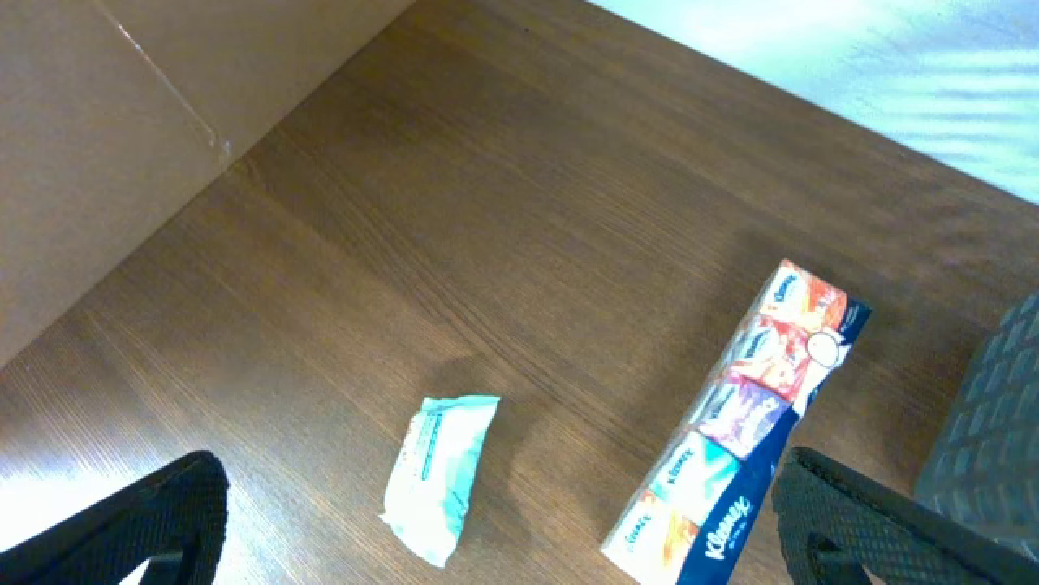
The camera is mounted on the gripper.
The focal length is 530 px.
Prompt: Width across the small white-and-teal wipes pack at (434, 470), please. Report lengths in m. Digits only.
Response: 0.059

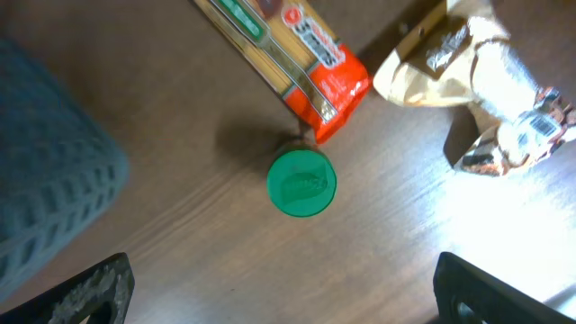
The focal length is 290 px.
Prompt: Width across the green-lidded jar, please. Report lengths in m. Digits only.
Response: 0.065

